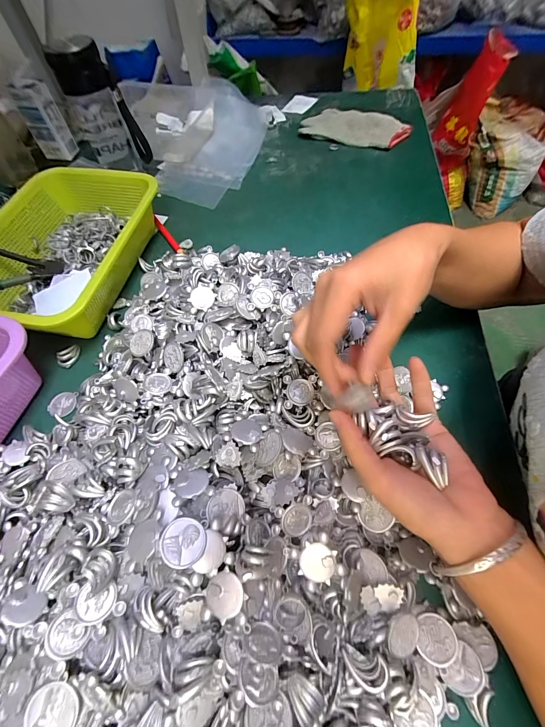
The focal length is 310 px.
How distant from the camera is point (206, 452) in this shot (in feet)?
0.821

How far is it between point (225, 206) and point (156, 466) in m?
0.438

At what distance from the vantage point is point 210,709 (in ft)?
0.614

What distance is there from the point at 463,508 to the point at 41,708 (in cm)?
27.4

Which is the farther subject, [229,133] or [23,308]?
[229,133]

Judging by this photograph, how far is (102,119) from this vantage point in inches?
20.06

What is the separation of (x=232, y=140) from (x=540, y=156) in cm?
161.9

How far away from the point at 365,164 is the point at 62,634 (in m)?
0.695

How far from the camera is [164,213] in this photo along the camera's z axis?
1.694 ft

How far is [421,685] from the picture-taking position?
0.719 ft

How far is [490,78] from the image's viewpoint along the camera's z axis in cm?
117.1

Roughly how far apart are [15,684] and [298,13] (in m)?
2.226

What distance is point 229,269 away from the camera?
0.367m

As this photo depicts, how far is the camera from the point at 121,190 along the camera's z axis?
1.501ft

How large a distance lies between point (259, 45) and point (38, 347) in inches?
78.24

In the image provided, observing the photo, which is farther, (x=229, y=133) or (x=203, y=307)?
(x=229, y=133)

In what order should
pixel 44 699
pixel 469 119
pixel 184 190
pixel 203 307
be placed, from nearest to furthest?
pixel 44 699 → pixel 203 307 → pixel 184 190 → pixel 469 119

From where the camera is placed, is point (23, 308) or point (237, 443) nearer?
point (237, 443)

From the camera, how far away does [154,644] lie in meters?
0.207

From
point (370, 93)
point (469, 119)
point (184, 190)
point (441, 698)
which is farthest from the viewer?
point (469, 119)

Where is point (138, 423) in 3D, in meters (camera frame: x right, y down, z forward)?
(-0.121, 0.054, 0.281)

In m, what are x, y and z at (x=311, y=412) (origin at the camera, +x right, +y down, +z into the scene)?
(0.035, 0.044, 0.278)

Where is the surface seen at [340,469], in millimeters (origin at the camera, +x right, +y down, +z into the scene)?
(59, 92, 271)
